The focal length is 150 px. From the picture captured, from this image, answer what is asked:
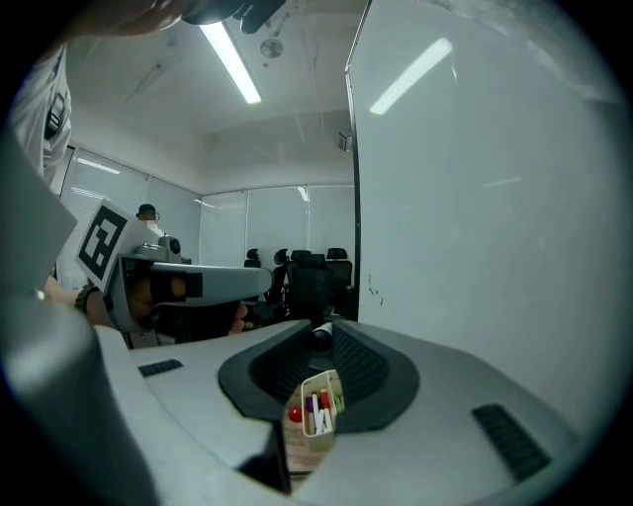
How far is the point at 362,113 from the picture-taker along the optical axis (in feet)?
0.67

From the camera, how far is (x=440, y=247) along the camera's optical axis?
0.289 feet

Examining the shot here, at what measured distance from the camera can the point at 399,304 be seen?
0.443ft

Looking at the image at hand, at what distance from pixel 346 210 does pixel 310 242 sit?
0.81 m

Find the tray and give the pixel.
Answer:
(322,439)

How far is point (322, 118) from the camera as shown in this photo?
2143 millimetres

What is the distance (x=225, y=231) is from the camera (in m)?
2.52

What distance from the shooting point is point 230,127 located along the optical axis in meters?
2.22

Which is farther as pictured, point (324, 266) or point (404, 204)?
point (324, 266)

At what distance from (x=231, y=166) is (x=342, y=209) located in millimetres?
2299

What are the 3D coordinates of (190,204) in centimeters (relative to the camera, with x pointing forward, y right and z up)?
(229.6, -247.9, 88.2)

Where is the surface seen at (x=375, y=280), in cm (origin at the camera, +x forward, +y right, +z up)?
(18.9, 7.5, -4.0)

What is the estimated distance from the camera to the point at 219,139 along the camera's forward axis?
2387mm

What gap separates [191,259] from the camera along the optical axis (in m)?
2.39

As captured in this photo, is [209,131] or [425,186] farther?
[209,131]

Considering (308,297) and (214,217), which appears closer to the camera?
(308,297)

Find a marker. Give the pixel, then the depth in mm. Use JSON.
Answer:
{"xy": [318, 337], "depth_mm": 102}

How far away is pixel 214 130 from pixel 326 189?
2.64 metres

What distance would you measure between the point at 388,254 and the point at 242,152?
131.33 inches
